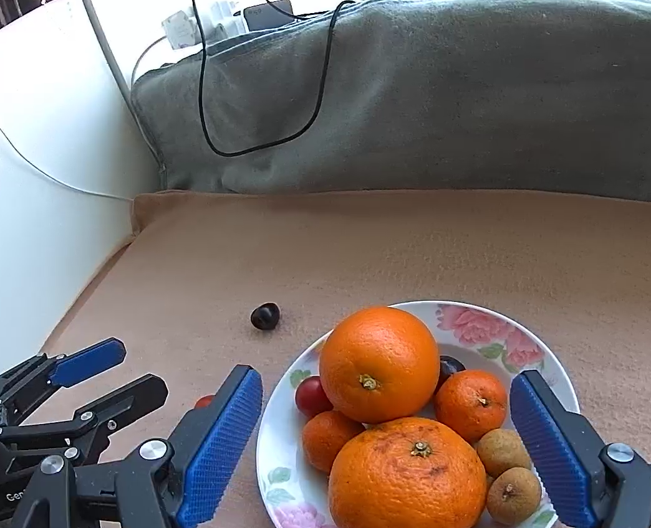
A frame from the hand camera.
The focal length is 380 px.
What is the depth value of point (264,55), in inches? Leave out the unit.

12.9

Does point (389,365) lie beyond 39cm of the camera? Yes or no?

no

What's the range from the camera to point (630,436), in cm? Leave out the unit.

15.1

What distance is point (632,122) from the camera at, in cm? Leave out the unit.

21.3

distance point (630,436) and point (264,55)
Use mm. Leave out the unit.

418

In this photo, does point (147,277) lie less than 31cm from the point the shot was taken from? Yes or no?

no

